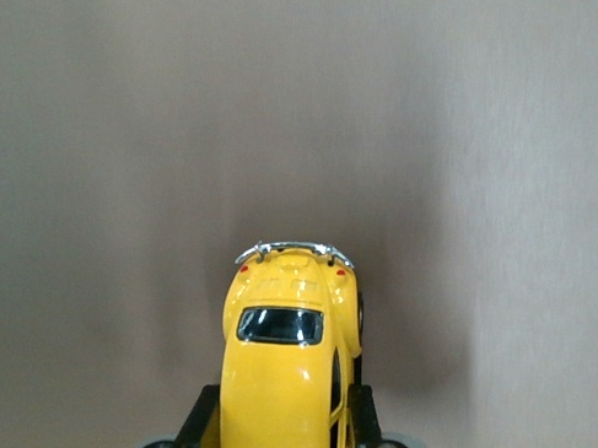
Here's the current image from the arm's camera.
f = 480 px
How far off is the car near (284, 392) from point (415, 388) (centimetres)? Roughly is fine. 5 cm
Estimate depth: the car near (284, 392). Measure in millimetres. 135 mm
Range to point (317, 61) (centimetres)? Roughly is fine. 16 cm
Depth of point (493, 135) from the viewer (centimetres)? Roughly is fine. 15 cm
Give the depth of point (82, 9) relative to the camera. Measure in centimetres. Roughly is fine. 18 cm
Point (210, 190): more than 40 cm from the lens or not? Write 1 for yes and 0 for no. 0
